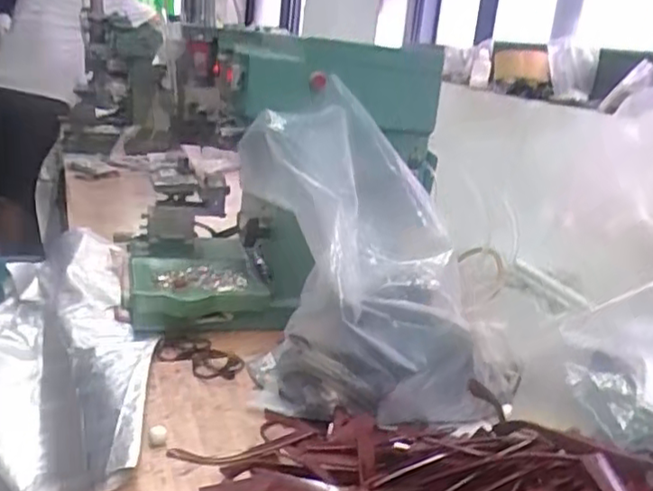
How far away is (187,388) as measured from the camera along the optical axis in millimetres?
894

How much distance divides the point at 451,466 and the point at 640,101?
2.044 feet

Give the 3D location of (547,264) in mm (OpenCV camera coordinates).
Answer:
(382, 34, 1177)

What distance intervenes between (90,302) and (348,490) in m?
0.63

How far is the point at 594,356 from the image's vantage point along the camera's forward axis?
0.81m

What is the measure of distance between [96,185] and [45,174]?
2.253 feet

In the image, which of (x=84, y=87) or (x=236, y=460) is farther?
(x=84, y=87)

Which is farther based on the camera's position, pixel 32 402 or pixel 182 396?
pixel 32 402

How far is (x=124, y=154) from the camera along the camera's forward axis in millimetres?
1917

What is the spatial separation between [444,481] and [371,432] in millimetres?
169

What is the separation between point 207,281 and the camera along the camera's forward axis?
1.09m

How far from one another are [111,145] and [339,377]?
139.4cm

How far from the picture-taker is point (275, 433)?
2.605 feet

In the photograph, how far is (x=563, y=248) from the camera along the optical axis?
1.14 m

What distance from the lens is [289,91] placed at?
1076 millimetres

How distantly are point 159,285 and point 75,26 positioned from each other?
103.1 centimetres

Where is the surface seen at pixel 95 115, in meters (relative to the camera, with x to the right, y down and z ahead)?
(-0.753, -0.422, 2.210)

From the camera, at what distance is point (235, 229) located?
145.3cm

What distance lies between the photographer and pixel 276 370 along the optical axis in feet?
2.93

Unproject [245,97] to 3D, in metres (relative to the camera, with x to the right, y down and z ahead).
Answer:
(-0.131, -0.240, 1.098)

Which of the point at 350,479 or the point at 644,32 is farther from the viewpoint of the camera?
the point at 644,32

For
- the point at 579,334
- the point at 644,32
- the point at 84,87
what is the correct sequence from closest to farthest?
1. the point at 579,334
2. the point at 644,32
3. the point at 84,87

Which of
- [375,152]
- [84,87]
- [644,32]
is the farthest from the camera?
[84,87]
